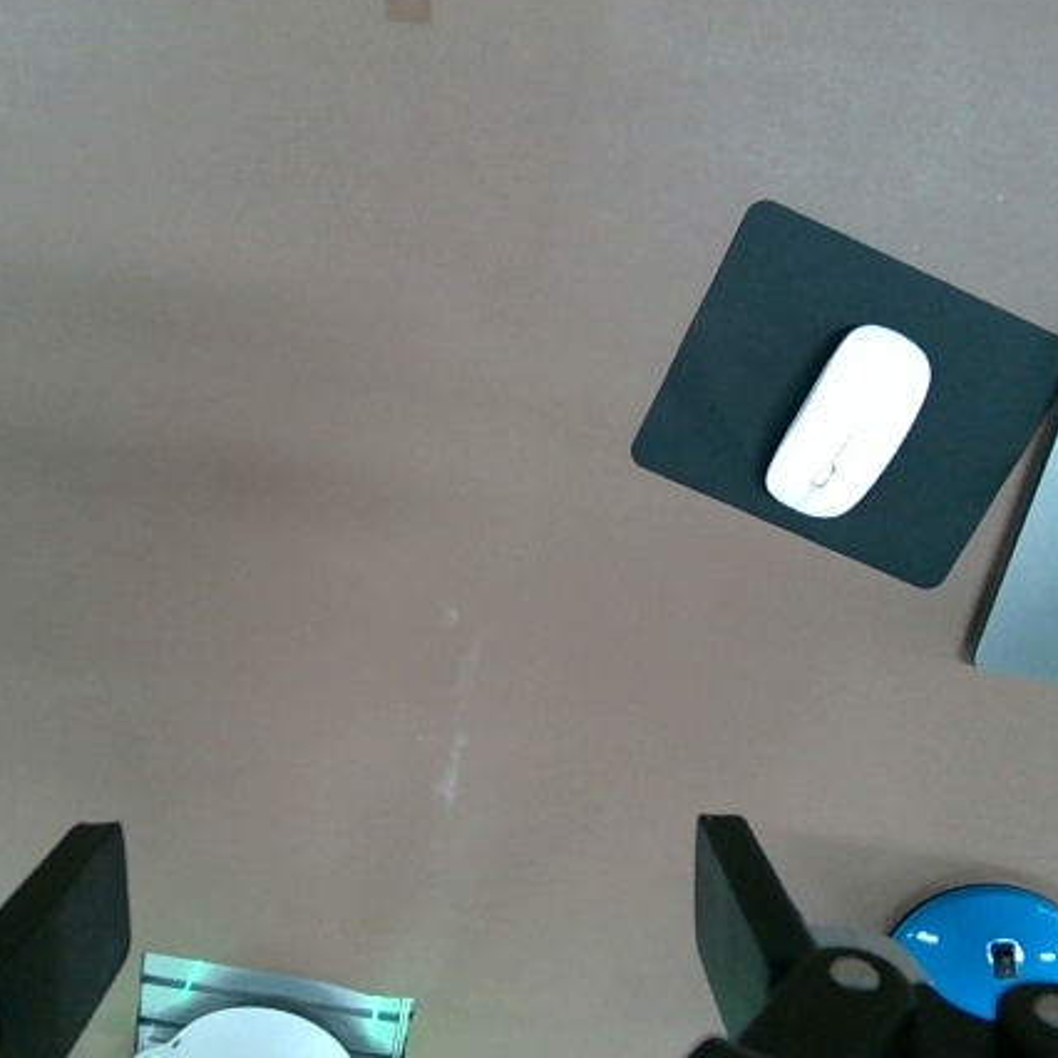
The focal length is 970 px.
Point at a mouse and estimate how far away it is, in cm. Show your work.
Pixel: (843, 443)
Edge pixels: (800, 514), (903, 335)
Apparent span = √((903 − 800)² + (514 − 335)²) = 207 px
Real span ≈ 11.3 cm
Depth = focal length × real span / apparent span = 970 × 11.3 / 207 = 53.0 cm
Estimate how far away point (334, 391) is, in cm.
55.7
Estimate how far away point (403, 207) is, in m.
0.526
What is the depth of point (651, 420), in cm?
55.6
